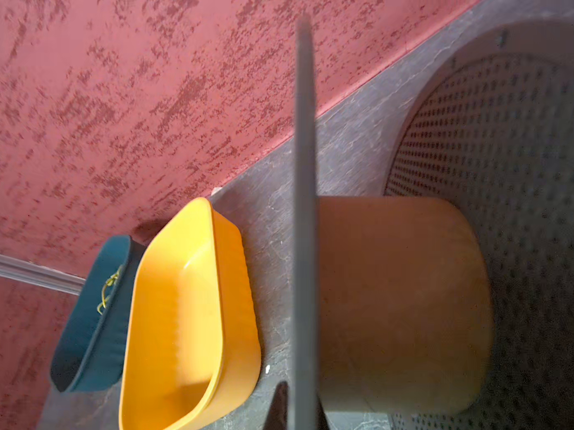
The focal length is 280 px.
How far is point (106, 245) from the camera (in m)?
0.541
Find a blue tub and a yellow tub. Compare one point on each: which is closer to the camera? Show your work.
Blue tub: at (87, 364), depth: about 40.3 cm
Yellow tub: at (192, 358), depth: about 35.2 cm
Compare the depths: 35.2 < 40.3
Closer: yellow tub
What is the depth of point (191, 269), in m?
0.431
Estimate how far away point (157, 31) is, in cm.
30.4
